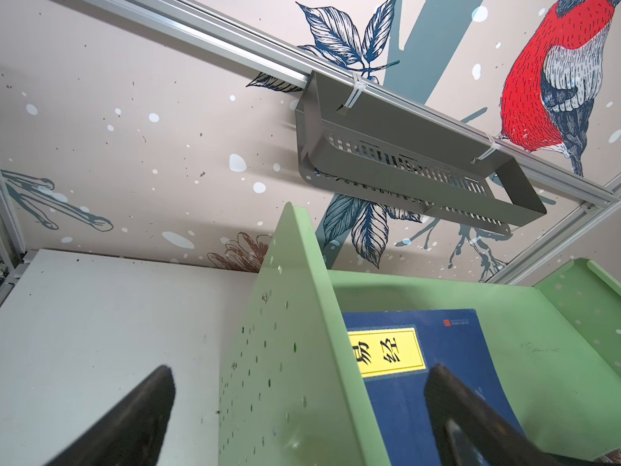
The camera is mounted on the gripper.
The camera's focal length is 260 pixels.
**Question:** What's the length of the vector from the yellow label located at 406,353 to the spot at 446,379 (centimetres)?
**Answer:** about 14.6 cm

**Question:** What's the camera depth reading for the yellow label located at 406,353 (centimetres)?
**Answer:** about 22.0 cm

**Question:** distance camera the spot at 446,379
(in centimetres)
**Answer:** about 8.6 cm

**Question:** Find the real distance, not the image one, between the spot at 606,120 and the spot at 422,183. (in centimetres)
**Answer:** about 51.8 cm

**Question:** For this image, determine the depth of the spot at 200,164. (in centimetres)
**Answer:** about 43.2 cm

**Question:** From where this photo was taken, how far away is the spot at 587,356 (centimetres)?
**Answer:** about 39.6 cm

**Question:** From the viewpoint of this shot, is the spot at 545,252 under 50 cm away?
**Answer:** no

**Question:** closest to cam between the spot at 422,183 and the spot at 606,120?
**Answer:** the spot at 422,183

